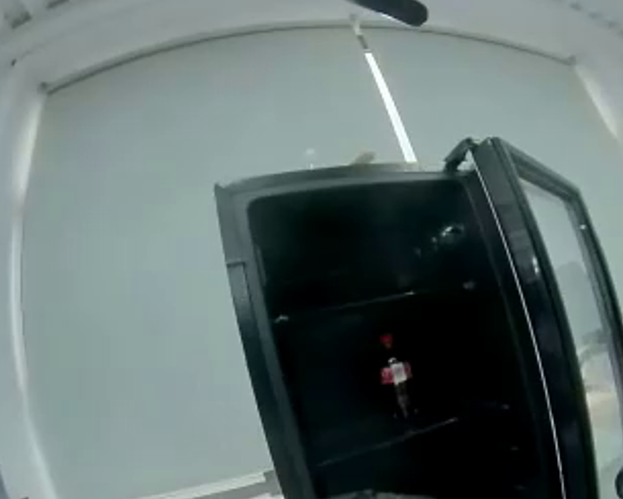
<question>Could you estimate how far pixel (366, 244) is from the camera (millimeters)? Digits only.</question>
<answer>521</answer>
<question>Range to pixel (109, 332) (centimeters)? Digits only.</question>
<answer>111.4</answer>
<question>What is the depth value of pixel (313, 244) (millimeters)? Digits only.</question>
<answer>500</answer>
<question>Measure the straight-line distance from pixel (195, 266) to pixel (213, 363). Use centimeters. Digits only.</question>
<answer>38.0</answer>
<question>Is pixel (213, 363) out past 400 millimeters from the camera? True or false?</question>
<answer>True</answer>
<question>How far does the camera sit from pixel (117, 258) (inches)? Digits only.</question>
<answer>48.4</answer>
